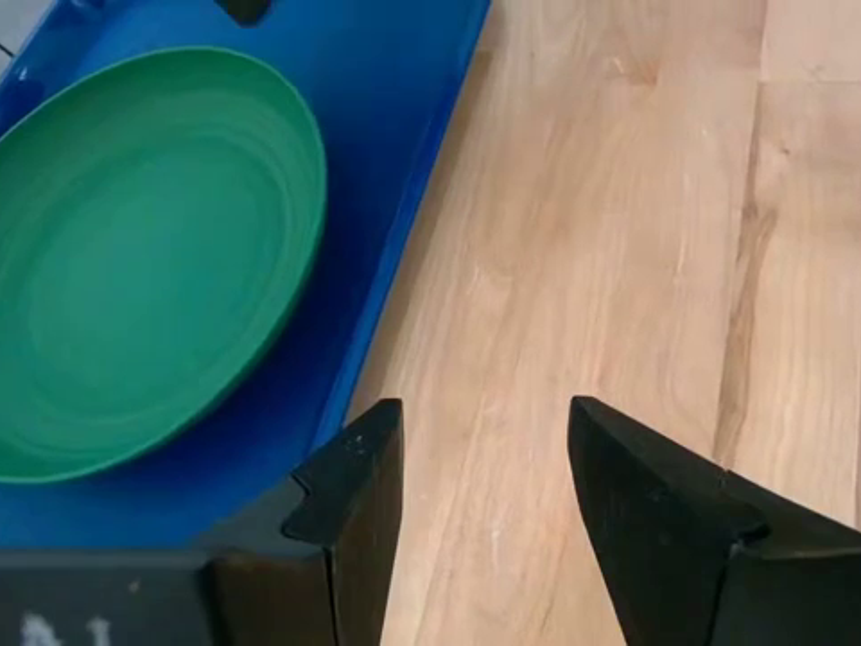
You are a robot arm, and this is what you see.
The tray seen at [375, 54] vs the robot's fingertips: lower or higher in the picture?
higher
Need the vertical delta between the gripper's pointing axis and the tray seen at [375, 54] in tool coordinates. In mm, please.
up by 93
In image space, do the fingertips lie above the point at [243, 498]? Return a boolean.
true
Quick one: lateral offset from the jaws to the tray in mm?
left by 47
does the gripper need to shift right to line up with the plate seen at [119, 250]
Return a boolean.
false
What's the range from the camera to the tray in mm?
362
